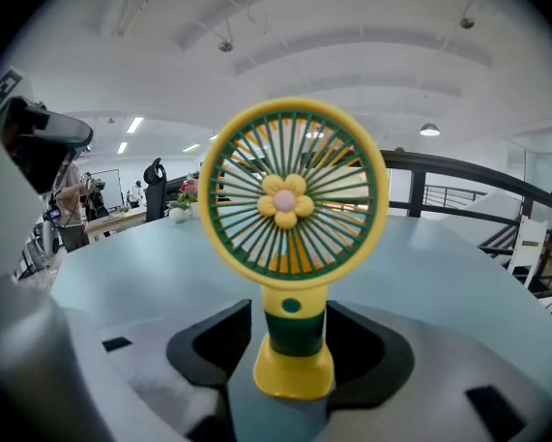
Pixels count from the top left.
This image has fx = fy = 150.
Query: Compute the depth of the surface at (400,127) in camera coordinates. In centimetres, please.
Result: 385.4
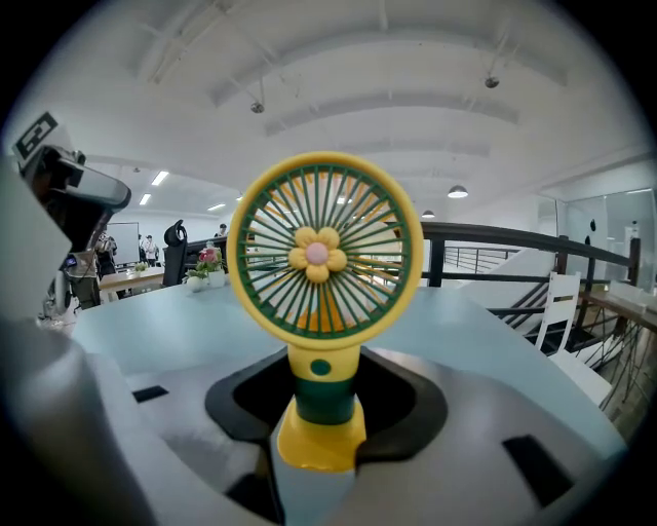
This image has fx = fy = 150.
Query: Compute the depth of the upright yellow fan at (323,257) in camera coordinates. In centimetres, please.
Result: 6.3
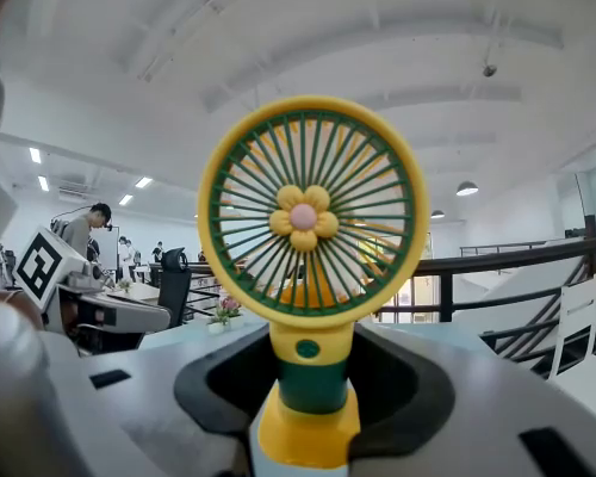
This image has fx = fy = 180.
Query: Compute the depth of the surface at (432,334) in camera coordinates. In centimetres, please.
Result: 53.2
